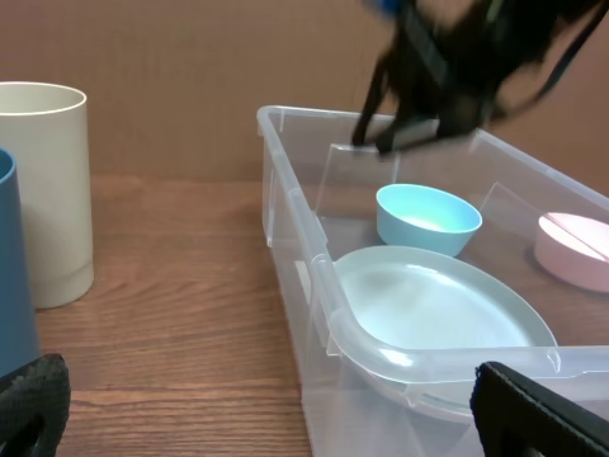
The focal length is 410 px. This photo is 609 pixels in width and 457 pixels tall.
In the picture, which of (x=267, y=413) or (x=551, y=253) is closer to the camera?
(x=267, y=413)

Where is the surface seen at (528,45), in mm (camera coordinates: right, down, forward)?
(140, -115, 267)

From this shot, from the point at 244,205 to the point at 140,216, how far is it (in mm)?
135

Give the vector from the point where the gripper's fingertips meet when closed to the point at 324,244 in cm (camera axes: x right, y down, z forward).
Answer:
(1.8, -2.5, 13.2)

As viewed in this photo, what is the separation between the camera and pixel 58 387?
0.087 meters

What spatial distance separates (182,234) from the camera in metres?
0.465

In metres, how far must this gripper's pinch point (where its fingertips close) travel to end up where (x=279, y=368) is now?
0.234

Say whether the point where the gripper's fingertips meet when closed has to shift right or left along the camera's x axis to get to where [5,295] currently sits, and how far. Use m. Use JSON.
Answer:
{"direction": "left", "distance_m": 0.145}

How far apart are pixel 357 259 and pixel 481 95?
17.9 cm

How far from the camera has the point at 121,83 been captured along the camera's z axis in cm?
51.6

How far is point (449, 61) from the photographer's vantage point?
0.951 ft

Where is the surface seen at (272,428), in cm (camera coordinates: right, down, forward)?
(-2.2, 13.2, 27.1)

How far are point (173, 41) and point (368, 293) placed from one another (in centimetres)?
38.9

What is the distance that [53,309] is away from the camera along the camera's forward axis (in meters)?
0.330

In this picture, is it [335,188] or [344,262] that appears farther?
[335,188]

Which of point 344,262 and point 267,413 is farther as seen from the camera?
point 344,262

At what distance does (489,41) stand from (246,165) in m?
0.397

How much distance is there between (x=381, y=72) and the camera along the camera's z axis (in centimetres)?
32.0

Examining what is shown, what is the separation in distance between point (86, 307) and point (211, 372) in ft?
0.420

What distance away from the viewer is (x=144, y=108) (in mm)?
538

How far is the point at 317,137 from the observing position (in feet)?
1.618

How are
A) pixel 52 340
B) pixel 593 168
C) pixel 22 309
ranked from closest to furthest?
1. pixel 22 309
2. pixel 52 340
3. pixel 593 168

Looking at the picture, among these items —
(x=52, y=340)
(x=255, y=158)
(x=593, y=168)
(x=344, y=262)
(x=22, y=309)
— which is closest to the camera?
(x=22, y=309)

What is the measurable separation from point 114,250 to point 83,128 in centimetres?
16.1

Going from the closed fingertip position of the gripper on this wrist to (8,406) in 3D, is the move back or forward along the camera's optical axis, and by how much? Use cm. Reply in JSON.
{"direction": "back", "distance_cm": 2.5}

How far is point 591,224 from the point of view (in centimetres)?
36.5

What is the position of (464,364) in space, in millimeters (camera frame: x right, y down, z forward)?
(62, 53, 163)
